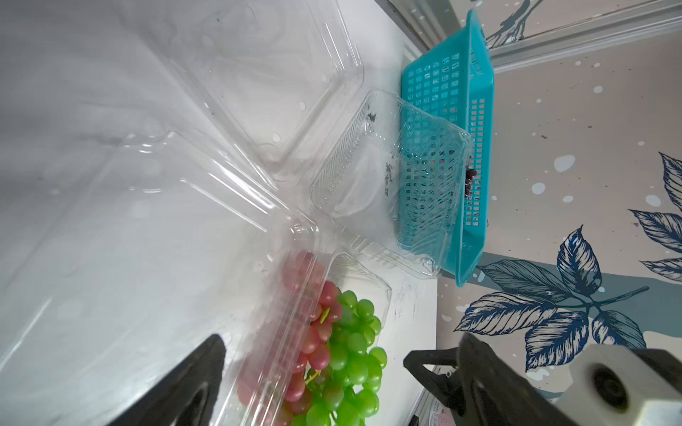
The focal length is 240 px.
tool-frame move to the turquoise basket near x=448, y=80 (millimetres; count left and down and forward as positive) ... [-148, -86, 300]
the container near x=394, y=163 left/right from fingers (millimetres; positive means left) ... -89
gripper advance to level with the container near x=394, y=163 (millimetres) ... 315
